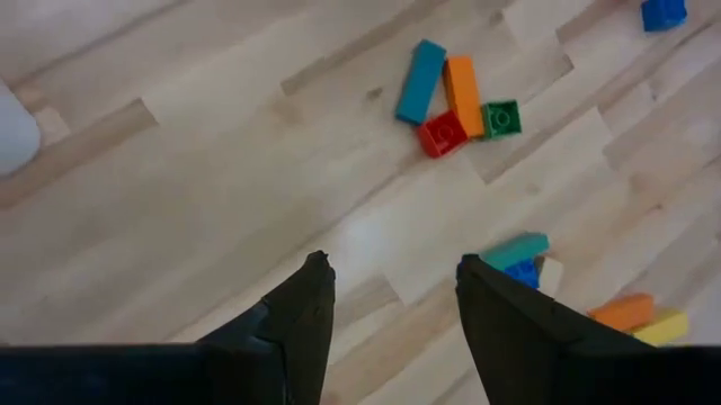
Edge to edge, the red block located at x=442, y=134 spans 4 cm.
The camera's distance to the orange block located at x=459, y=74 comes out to 32 cm.
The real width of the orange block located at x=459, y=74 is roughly 3 cm.
